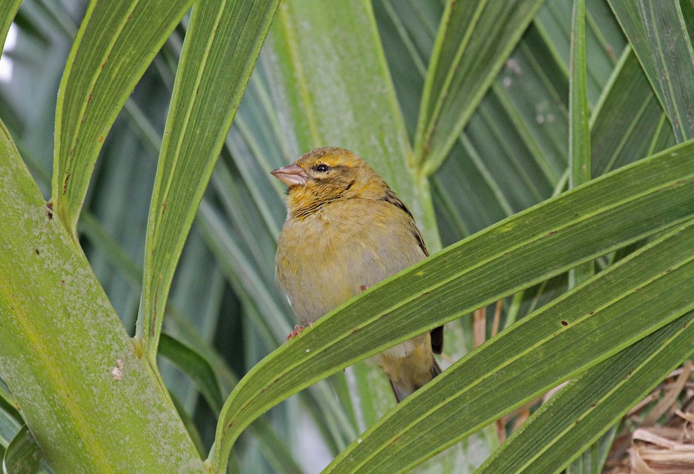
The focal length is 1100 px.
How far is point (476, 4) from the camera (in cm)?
35.6
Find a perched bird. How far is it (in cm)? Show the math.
Location: (349, 250)
Endpoints: (305, 154), (413, 389)
Span in the image = √((413 - 305)² + (389 - 154)²) = 259 px
True span ≈ 9.8 cm
Distance from the camera = focal length · true span / span in the image = 1100 · 9.8 / 259 = 41.6 cm
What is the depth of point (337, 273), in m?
0.41
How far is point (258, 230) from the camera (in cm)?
43.5
